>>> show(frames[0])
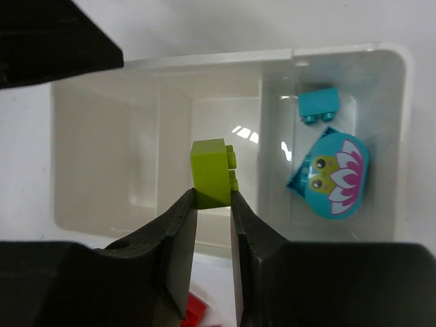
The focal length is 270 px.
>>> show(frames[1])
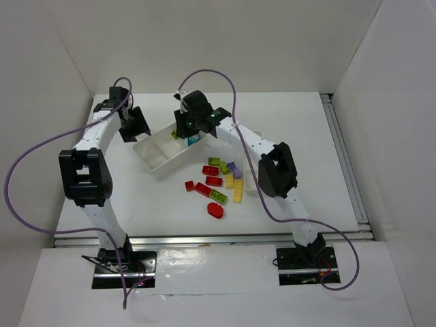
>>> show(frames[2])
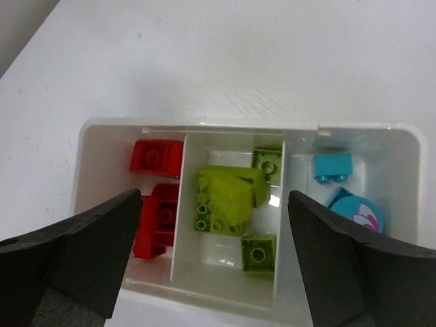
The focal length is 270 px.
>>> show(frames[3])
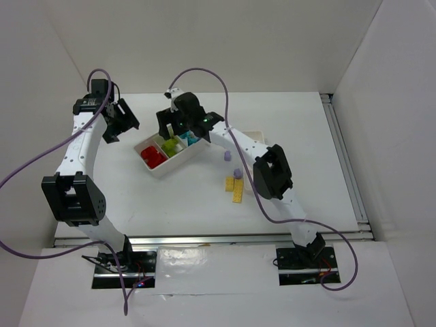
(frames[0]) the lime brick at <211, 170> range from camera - 14 centimeters.
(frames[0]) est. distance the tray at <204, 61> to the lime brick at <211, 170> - 8 centimeters.
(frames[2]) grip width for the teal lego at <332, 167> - 3 centimeters.
